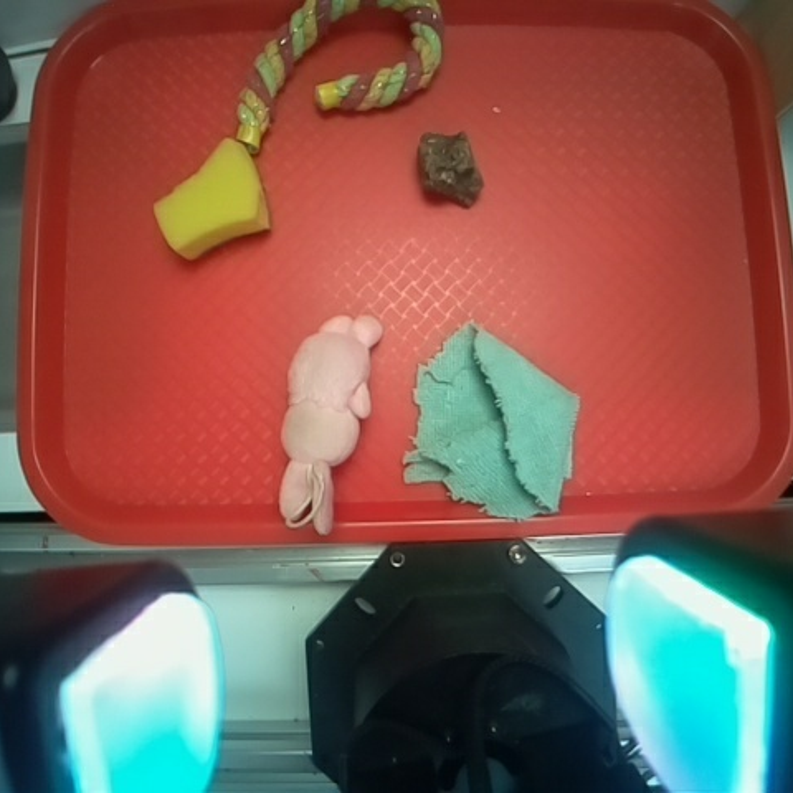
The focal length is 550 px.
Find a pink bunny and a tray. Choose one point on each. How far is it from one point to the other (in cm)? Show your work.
Pink bunny: pixel (321, 423), depth ≈ 24.7 cm
Tray: pixel (99, 413), depth ≈ 28.0 cm
Difference in the image plane ≈ 12.3 cm
Depth difference = 28.0 − 24.7 = 3.3 cm
Total distance = √(difference in the image plane² + depth difference²) = √(12.3² + 3.3²) = 12.7 cm
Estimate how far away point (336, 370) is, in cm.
25.0
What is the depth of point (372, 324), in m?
0.275
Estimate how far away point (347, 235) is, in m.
0.290
